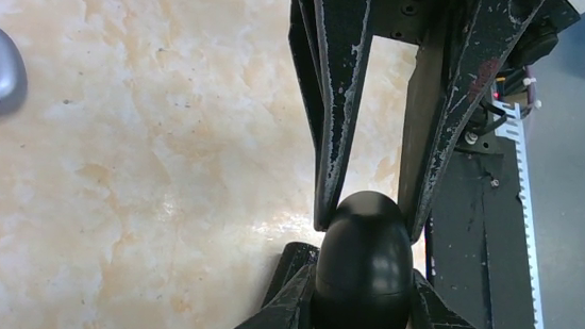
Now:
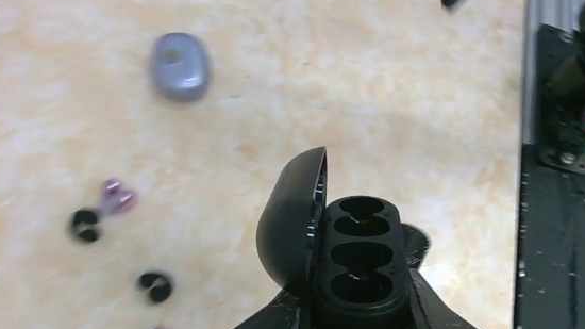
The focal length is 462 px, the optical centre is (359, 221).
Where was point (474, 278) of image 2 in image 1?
hidden
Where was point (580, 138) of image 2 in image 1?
[482, 115]
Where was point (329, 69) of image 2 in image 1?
[191, 56]
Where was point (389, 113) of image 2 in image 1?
[272, 104]
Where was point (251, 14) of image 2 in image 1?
out of view
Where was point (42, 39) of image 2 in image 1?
out of view
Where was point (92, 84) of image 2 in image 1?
out of view
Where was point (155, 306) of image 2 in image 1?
out of view
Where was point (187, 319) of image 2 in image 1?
out of view
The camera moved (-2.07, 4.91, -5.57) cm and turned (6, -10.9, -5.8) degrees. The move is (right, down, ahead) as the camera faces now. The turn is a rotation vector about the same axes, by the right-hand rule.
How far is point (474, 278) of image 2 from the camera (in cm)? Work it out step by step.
In image 1: hidden, so can't triangulate
Estimated depth: about 44.0 cm
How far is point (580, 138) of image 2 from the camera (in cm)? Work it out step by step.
In image 1: (482, 115)
Lens distortion: small
Corrected for the turn = (482, 115) rotated by (-6, 10.9, 5.8) degrees = (588, 177)
Shift in y = 177 - 138 = 39 px
Pixels from centre = 177 - 221 = -44 px
Depth = (focal length * move down - pixels from centre * move ahead) / shift = (462 * 4.91 - (-44) * (-5.57)) / 39 = (2268.42 - 245.08) / 39 = 2023.34 / 39 = 51.9 cm
